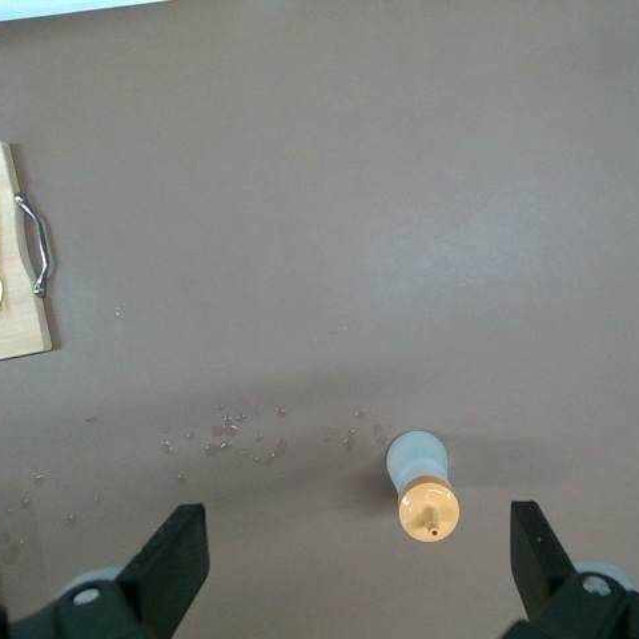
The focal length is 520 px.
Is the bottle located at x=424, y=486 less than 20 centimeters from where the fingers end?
no
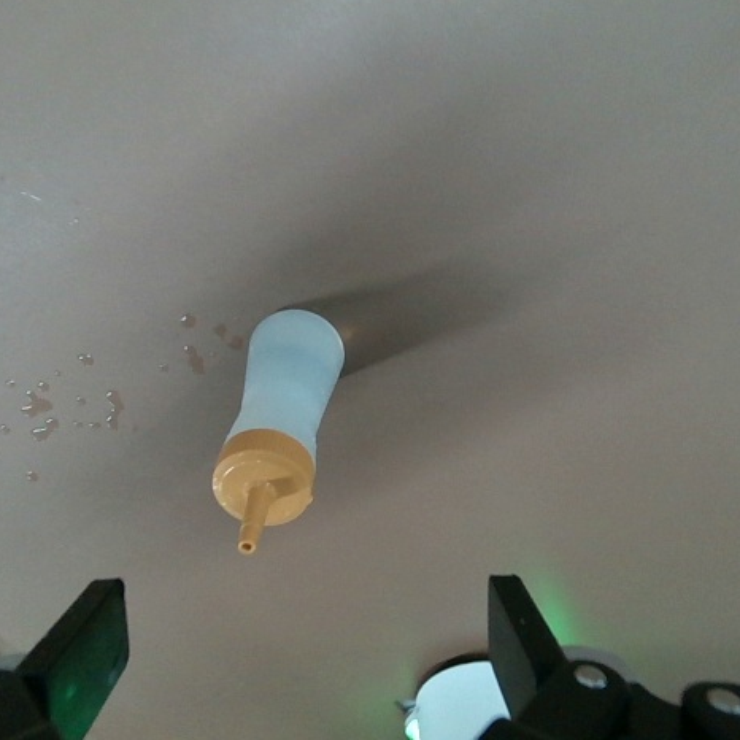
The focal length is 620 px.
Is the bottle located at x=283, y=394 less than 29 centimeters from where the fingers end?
yes
